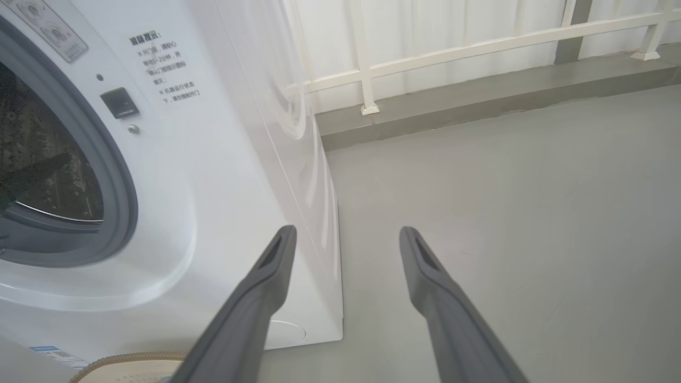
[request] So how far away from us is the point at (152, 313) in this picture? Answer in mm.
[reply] around 357 millimetres
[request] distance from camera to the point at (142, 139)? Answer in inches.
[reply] around 8.5 inches
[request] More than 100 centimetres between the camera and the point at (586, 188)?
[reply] no
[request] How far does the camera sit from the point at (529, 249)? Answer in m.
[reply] around 0.512 metres
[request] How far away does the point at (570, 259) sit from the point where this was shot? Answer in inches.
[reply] around 18.7 inches
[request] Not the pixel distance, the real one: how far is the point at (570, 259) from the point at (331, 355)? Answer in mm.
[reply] around 477 millimetres
